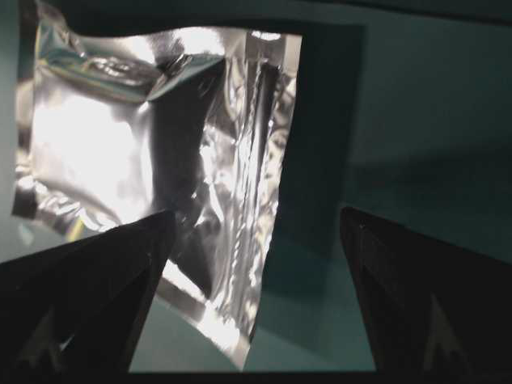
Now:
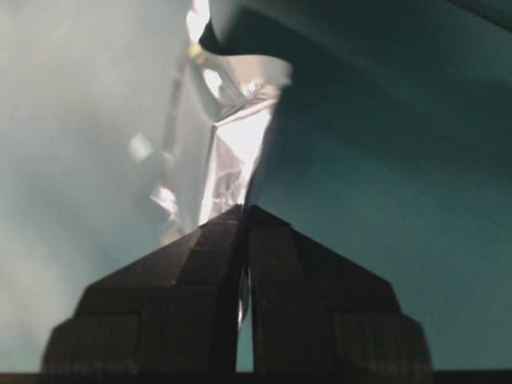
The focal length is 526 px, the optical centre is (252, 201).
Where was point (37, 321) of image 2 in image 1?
out of view
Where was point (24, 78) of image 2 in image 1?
out of view
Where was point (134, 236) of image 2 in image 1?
hidden
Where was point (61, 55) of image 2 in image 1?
out of view
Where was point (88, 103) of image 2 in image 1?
out of view
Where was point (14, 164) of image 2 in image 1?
out of view
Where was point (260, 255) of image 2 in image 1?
on the gripper
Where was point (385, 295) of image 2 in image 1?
on the gripper
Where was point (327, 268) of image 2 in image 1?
on the gripper
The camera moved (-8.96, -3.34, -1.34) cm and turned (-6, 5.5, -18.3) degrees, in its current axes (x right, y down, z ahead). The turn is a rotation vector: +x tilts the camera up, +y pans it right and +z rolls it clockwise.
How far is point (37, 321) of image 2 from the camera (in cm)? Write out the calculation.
Match in image 1: out of view, so can't triangulate
Depth by eye: about 38.0 cm
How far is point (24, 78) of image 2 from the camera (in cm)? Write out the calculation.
Match in image 1: out of view, so can't triangulate
Depth by eye: about 36.7 cm
